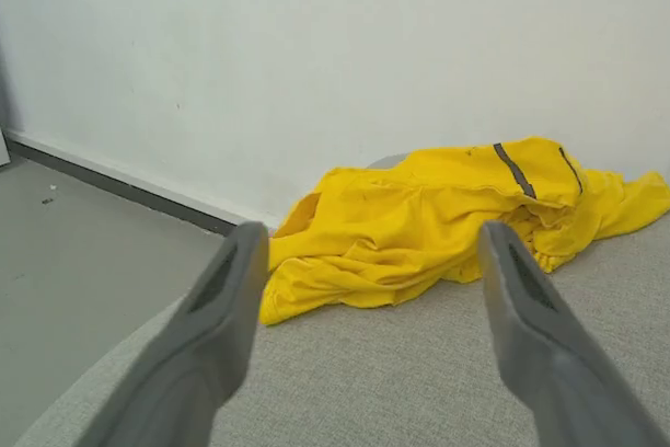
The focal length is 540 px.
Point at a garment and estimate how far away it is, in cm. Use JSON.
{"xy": [378, 233], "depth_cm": 33.8}
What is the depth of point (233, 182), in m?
1.027
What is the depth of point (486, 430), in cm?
26.5
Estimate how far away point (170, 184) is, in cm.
113.2
